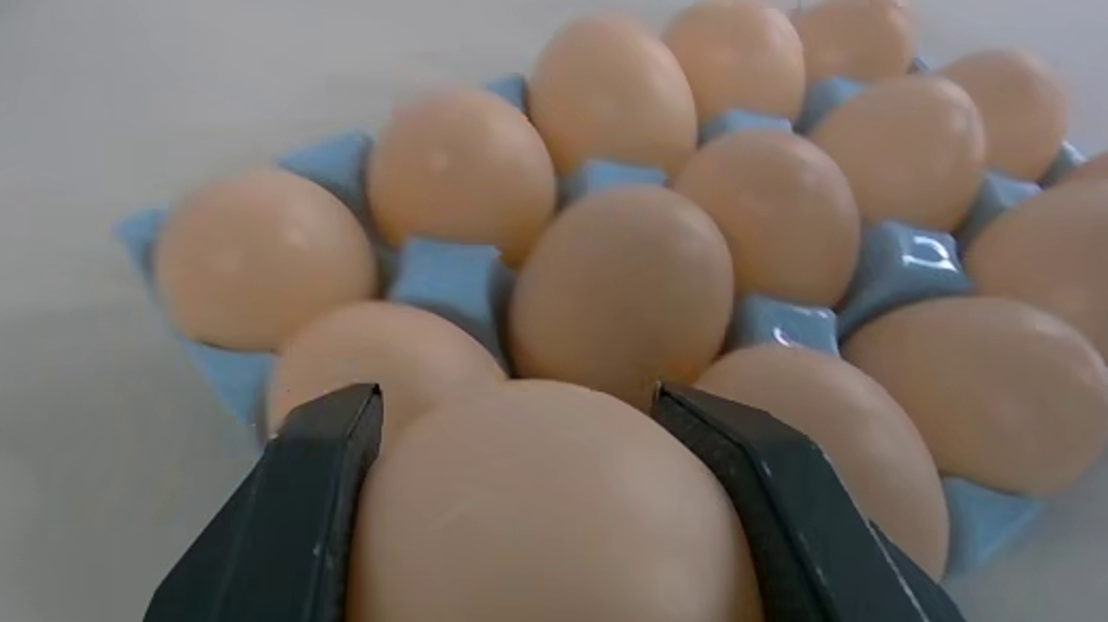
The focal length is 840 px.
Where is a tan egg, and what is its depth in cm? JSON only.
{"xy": [1006, 395], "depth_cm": 14.0}
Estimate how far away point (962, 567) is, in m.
0.14
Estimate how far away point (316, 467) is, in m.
0.07
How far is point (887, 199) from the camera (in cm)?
18.2
